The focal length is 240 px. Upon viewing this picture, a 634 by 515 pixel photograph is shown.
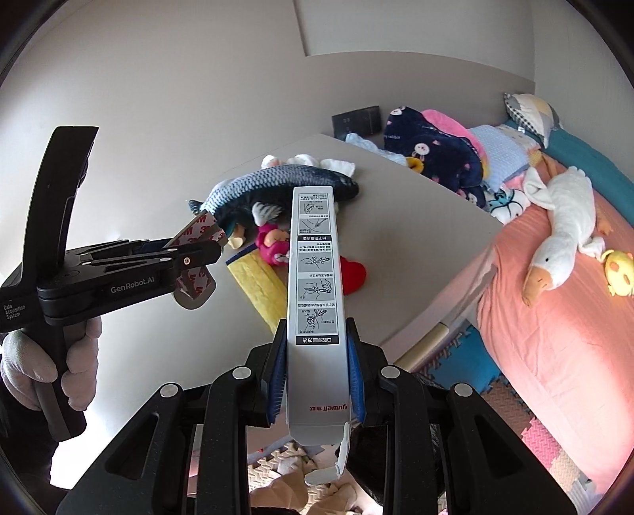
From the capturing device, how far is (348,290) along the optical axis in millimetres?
238

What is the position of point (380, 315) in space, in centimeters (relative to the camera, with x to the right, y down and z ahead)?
(6.1, 4.7, 22.6)

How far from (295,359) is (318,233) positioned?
0.067 metres

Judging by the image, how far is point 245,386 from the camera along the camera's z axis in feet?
0.236

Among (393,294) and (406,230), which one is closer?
(393,294)

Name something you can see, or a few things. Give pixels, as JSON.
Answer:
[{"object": "pink bedspread", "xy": [555, 337]}, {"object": "white plush goose", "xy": [562, 221]}]

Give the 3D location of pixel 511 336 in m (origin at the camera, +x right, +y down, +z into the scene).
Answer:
(0.637, 0.230, 0.583)

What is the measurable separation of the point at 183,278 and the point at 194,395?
0.117 metres

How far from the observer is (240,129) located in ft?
1.497

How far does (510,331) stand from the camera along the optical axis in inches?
22.96

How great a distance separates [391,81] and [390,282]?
66.6 centimetres

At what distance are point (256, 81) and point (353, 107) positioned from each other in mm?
282

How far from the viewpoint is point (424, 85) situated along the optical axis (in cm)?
61.1

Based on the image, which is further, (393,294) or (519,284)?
(519,284)

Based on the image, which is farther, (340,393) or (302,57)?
(302,57)

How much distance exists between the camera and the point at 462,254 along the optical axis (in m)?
0.253

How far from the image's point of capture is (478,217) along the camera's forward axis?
286 mm

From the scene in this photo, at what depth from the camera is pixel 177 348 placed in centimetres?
23.2
